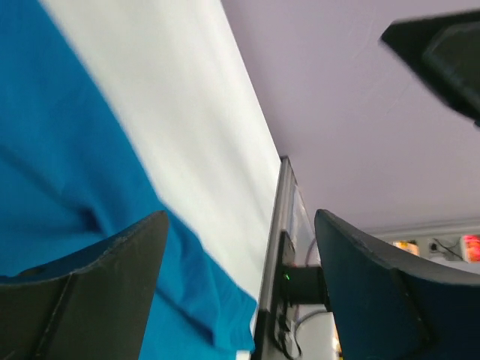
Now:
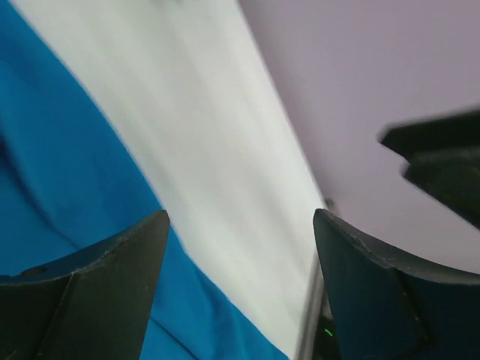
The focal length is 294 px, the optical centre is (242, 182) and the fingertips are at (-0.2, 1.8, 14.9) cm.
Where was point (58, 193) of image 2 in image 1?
out of view
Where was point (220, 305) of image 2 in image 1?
[188, 242]
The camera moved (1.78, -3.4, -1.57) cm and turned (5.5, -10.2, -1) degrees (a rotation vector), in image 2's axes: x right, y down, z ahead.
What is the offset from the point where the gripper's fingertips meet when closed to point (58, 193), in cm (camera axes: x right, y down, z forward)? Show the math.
Same point in image 1: out of view, so can't triangulate
Depth: about 16.9 cm
Right of the camera = (x - centre x) * depth / focal length = (58 - 242) * 16.9 / 294 = -10.6 cm
Down from the camera = (y - centre y) * depth / focal length = (193 - 182) * 16.9 / 294 = 0.6 cm
Offset = (right, down, depth) - fingertips = (-10.6, 0.6, 16.9) - (-0.2, 1.8, 14.9) = (-10.4, -1.2, 2.0) cm
Between the fingers? no
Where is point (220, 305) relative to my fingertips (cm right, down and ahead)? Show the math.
Same point in image 1: (188, 242)
Lens distortion: small
Without the rotation = (188, 242) rotated by (-5.5, 10.2, 1) degrees = (239, 270)
Shift in y = 270 - 305 = -35 px
Pixels from centre = 270 - 182 = 88 px
Depth = (focal length * move down - pixels from centre * move ahead) / shift = (294 * (-3.4) - 88 * (-1.57)) / (-35) = (-999.6 - (-138.16)) / (-35) = -861.44 / (-35) = 24.6 cm
Right of the camera = (x - centre x) * depth / focal length = (220 - 242) * 24.6 / 294 = -1.8 cm
Down from the camera = (y - centre y) * depth / focal length = (305 - 182) * 24.6 / 294 = 10.3 cm
Offset = (right, down, depth) - fingertips = (-1.8, 10.3, 24.6) - (-0.2, 1.8, 14.9) = (-1.6, 8.5, 9.7) cm
Between the fingers? no
